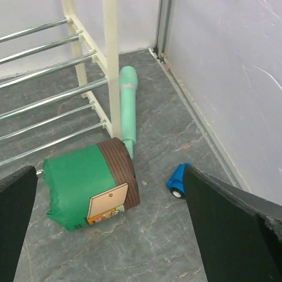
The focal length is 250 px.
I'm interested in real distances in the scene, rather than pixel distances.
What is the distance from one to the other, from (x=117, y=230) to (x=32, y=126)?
28.2 cm

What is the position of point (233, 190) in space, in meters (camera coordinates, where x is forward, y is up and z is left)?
(0.107, -0.020, -0.037)

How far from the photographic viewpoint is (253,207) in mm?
89

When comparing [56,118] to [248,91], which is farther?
[56,118]

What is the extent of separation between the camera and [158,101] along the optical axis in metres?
0.583

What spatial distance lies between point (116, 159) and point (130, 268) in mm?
167

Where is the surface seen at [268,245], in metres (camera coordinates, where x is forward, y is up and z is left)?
(0.074, -0.029, -0.035)

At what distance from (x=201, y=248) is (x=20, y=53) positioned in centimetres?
37.0

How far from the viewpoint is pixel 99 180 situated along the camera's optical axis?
0.350 m

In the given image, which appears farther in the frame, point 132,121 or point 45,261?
point 132,121

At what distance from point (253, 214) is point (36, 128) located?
0.510m

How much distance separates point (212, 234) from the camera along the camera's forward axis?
0.366 ft

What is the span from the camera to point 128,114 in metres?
0.512

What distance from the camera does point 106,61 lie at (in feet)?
1.118

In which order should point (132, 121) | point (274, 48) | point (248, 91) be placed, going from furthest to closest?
point (132, 121) > point (248, 91) > point (274, 48)

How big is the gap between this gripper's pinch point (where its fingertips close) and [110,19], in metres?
0.191

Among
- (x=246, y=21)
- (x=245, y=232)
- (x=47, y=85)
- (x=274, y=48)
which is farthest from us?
(x=47, y=85)

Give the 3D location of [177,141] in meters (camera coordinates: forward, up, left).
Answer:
(0.520, -0.002, -0.071)

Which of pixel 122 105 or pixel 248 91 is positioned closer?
pixel 248 91

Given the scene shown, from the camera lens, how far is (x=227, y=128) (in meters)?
0.525

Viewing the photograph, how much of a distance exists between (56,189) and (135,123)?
22.6 centimetres

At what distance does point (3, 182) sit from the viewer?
0.105 metres

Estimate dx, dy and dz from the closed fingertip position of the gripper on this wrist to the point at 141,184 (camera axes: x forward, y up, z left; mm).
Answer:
(313, -60, -19)

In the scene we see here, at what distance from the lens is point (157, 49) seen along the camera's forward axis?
28.32 inches

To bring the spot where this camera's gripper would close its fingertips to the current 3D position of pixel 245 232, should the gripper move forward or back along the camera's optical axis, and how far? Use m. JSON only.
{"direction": "back", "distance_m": 0.062}

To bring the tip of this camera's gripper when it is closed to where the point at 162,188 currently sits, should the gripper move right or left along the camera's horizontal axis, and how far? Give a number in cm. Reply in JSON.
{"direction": "right", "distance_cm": 5.5}

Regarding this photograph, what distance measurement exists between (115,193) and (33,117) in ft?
0.987
